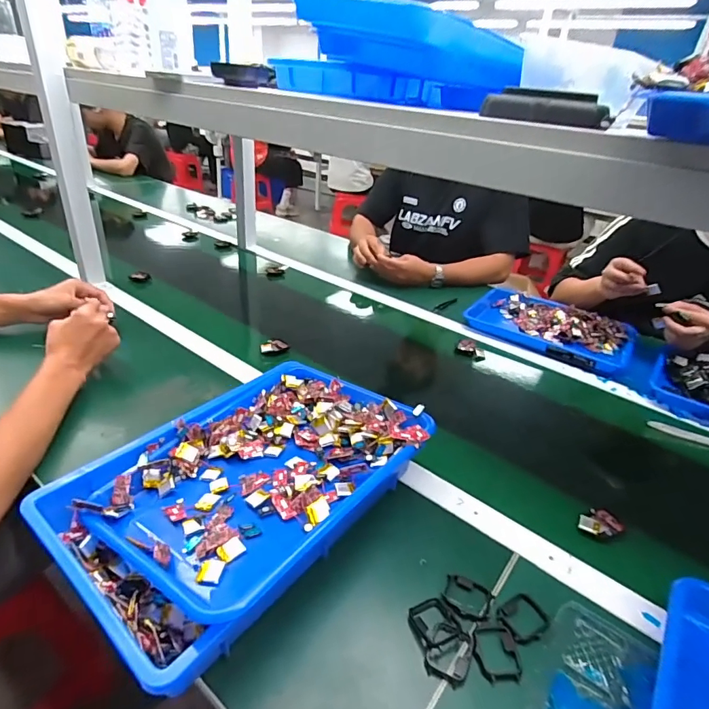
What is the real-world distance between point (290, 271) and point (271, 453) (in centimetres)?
68.3

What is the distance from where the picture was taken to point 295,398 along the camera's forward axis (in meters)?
0.611

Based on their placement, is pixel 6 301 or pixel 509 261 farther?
pixel 509 261

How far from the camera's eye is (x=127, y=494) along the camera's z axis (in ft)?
1.560

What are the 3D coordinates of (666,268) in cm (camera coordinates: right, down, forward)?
(62.4, -17.2, 90.3)

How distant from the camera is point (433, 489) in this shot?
0.556 metres

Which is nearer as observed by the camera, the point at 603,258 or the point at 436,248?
the point at 603,258

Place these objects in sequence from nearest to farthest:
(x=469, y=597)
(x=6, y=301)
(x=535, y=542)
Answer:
(x=469, y=597)
(x=535, y=542)
(x=6, y=301)

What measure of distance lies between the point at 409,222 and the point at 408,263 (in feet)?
0.876

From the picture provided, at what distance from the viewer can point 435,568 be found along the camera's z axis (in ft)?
1.529

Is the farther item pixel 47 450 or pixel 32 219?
pixel 32 219

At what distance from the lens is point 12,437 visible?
0.515m

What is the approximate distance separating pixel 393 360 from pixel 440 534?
91.5cm

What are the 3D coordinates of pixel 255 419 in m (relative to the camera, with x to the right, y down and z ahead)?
(-0.123, 0.080, 0.557)

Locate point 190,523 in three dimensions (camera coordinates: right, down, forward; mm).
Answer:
(-156, 161, 431)

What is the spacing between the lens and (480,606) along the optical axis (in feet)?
1.418

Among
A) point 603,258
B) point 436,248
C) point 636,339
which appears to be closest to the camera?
point 636,339

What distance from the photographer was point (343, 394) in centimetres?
59.4

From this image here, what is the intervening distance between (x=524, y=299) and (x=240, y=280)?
76.1cm

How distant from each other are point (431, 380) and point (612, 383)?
27.58 inches

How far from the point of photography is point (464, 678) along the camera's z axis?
38.4cm

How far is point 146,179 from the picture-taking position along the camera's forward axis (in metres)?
2.010

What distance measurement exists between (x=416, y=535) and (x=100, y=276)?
2.826ft
